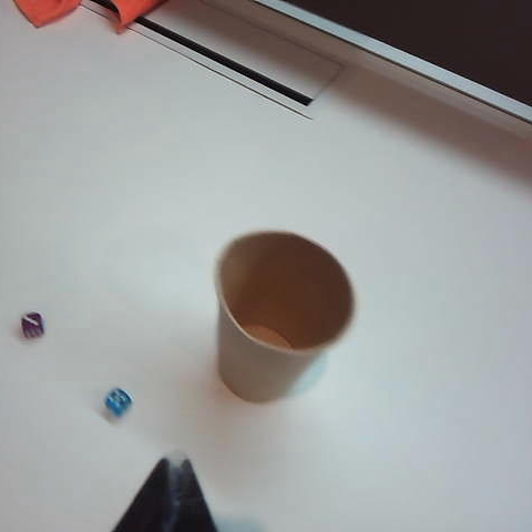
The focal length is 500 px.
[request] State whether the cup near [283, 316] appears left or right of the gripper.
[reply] Right, that's it.
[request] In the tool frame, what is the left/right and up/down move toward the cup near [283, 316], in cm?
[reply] It's 4.5 centimeters to the right and 12.0 centimeters down.
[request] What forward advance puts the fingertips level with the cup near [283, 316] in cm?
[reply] 20.2 centimeters ahead.
